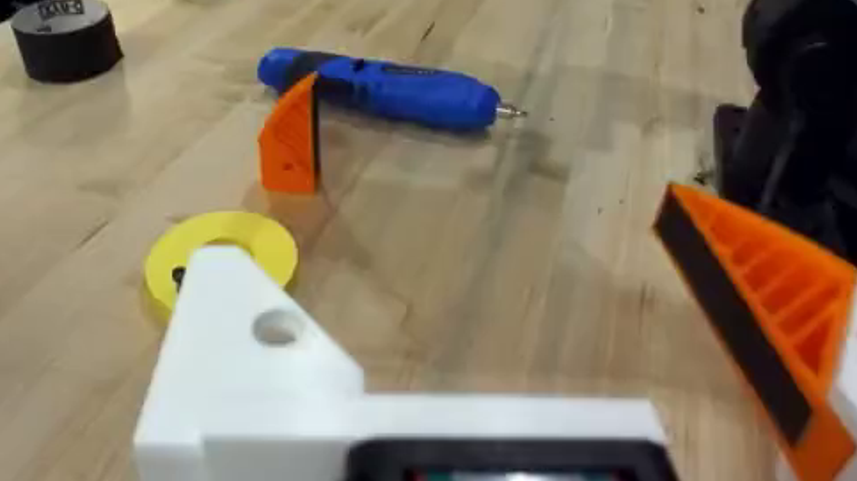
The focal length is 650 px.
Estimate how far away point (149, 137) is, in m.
0.521
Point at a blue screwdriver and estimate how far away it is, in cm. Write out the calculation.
Location: (428, 98)
Endpoints: (258, 69), (526, 113)
Span in pixels = sqrt((526 - 258)^2 + (113 - 69)^2) = 272 px
True span ≈ 23.4 cm
Distance from the camera = focal length * true span / span in pixels = 650 * 23.4 / 272 = 55.9 cm
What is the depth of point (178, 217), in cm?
44.1
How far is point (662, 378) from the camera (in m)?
0.340
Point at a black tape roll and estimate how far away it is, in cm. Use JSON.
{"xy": [62, 27], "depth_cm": 59.0}
